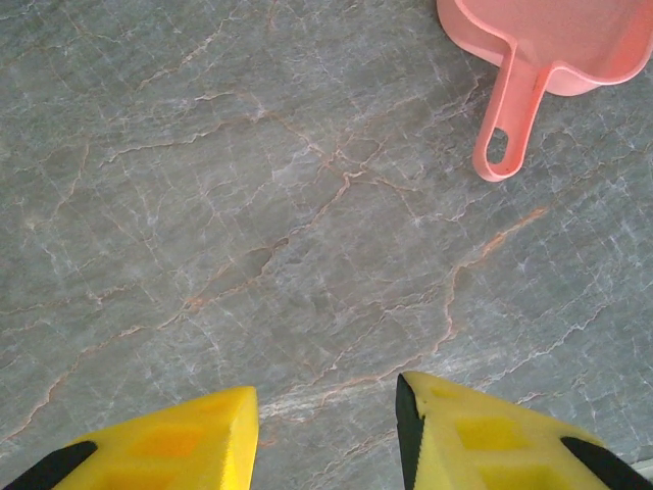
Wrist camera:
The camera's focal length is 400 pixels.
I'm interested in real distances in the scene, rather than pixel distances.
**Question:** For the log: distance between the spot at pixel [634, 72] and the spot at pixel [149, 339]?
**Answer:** About 332 mm.

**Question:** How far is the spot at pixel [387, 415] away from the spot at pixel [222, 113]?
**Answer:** About 220 mm.

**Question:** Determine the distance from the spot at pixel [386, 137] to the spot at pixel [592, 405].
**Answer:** About 235 mm.

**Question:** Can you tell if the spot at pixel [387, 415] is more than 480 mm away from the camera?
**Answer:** Nope.

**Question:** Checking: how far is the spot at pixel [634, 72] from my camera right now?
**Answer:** About 234 mm.

